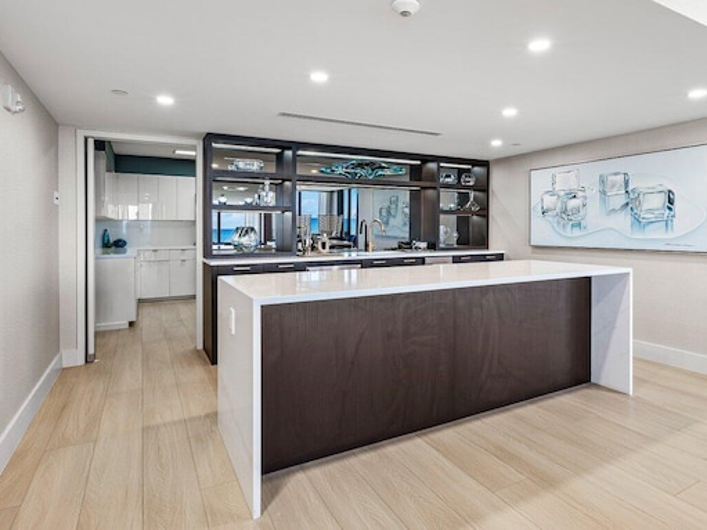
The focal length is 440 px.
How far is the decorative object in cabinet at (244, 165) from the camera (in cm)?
466.0
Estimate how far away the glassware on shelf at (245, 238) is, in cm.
485.2
